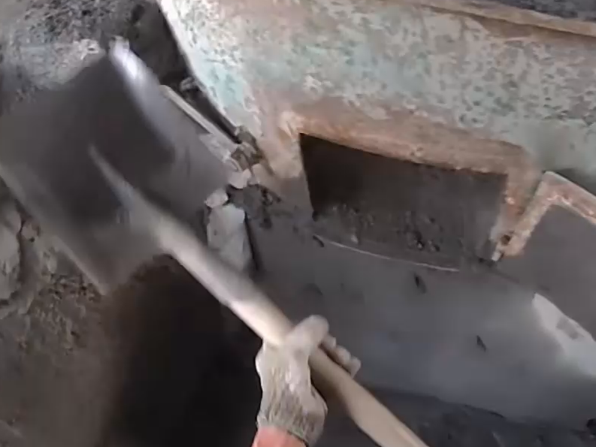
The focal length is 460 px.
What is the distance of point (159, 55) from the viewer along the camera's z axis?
32.66 inches

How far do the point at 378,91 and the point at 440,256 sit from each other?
0.45m

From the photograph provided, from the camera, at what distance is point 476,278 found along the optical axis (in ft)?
3.00

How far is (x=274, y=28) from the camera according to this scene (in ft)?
1.93

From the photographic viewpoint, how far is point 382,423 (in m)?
0.46

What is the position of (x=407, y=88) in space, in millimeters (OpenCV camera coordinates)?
(143, -177, 573)

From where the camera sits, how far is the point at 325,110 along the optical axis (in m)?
0.69

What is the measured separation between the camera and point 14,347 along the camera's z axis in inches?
30.49

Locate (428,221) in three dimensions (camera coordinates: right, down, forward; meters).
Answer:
(0.265, -0.005, 0.915)

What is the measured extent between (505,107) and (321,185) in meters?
0.47

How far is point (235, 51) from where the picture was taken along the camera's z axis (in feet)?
2.24

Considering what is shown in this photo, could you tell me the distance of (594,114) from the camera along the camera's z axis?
1.761 ft

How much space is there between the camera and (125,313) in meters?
0.98

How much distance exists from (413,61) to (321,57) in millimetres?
128

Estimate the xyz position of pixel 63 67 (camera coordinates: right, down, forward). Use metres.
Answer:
(-0.479, -0.330, 0.828)
